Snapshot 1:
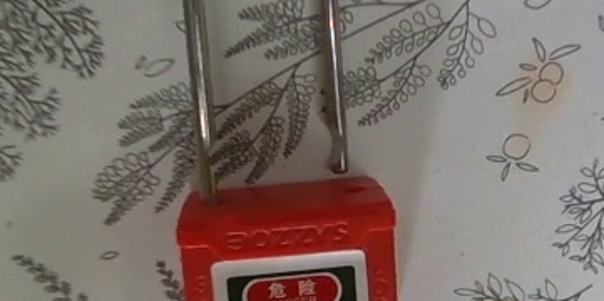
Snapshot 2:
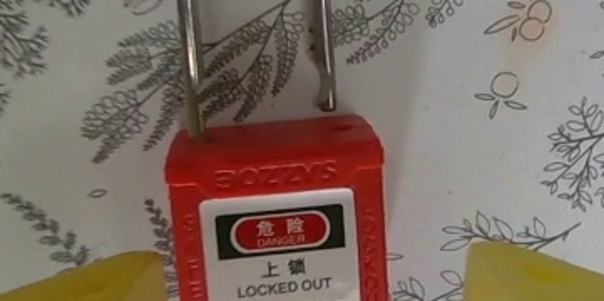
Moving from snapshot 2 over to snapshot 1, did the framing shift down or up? up
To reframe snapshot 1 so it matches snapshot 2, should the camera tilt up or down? down
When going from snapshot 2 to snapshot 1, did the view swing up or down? up
